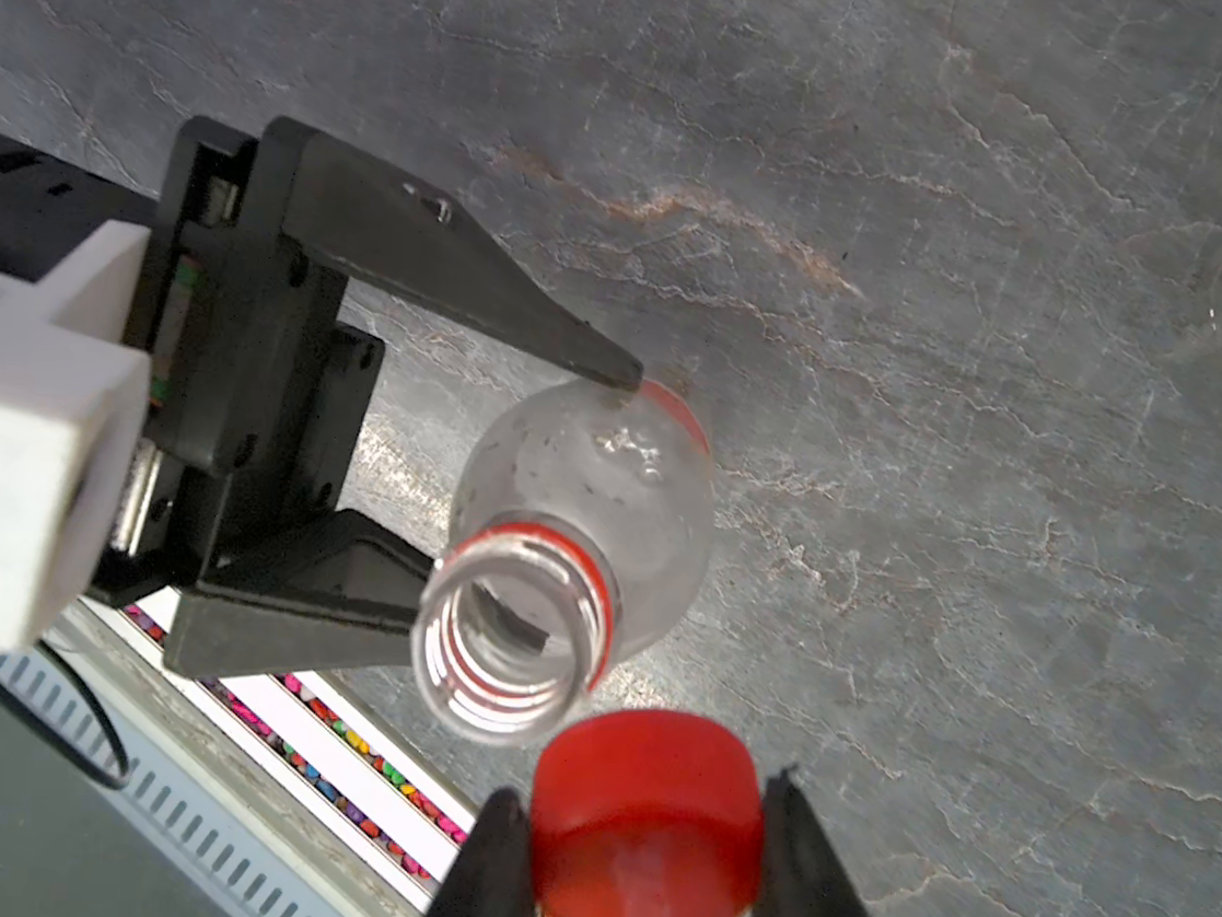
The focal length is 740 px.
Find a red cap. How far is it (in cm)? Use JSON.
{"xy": [646, 780], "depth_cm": 8.8}
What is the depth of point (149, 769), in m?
0.38
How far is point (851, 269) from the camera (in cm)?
32.7
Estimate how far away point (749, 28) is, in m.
0.32
